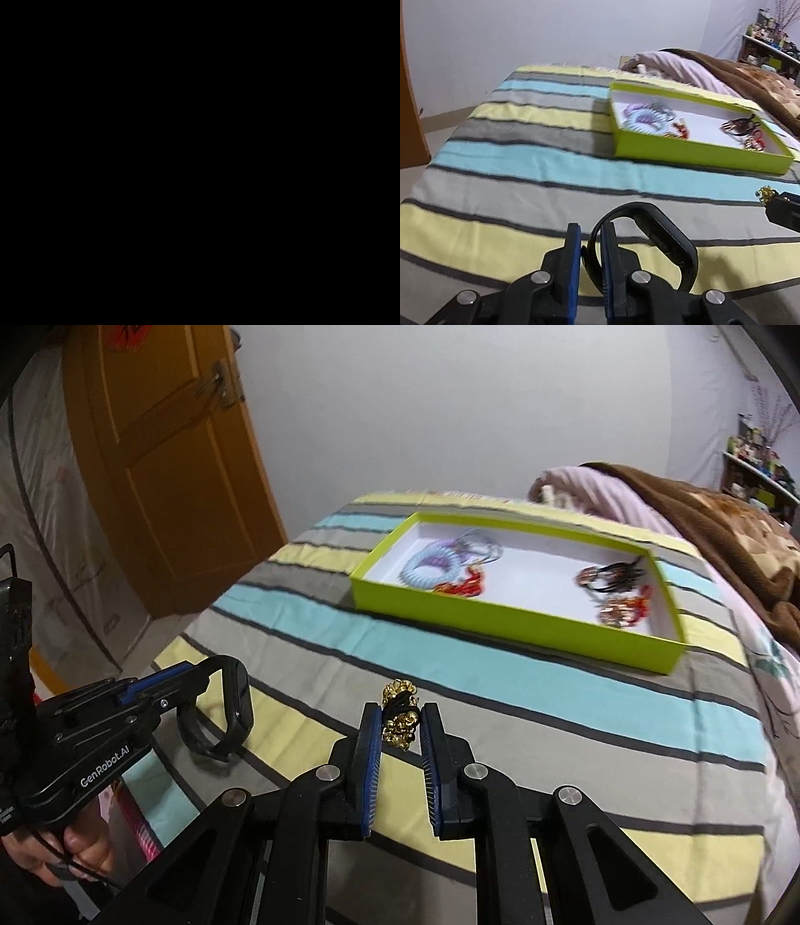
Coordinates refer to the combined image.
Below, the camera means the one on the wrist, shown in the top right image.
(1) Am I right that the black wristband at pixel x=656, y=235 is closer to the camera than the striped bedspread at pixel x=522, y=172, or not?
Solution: yes
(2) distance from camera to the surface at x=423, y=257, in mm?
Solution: Maybe 135 mm.
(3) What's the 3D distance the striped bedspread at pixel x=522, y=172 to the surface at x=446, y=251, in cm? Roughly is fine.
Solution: It's about 10 cm.
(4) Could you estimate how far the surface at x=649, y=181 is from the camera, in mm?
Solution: Roughly 239 mm from the viewpoint.
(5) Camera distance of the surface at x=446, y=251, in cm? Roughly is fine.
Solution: Roughly 14 cm.
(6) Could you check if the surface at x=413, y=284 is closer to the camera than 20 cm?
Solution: yes
